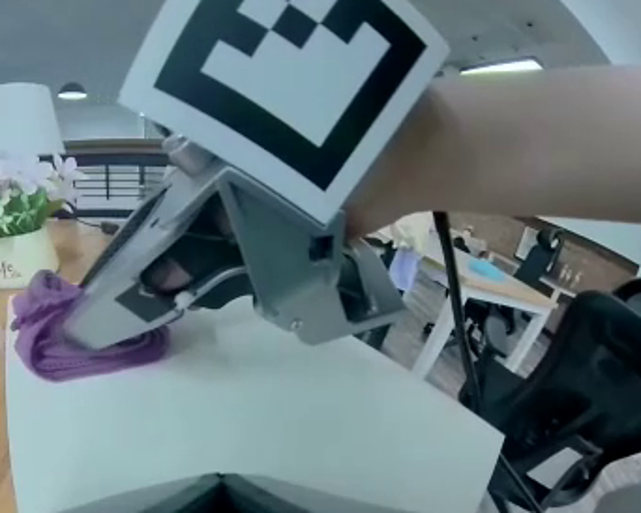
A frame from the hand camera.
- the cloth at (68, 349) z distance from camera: 0.103 metres
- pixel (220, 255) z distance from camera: 0.104 metres
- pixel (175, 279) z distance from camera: 0.099 metres
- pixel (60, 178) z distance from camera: 0.292 metres
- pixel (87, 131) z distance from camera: 4.242 metres
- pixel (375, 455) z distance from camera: 0.129 metres
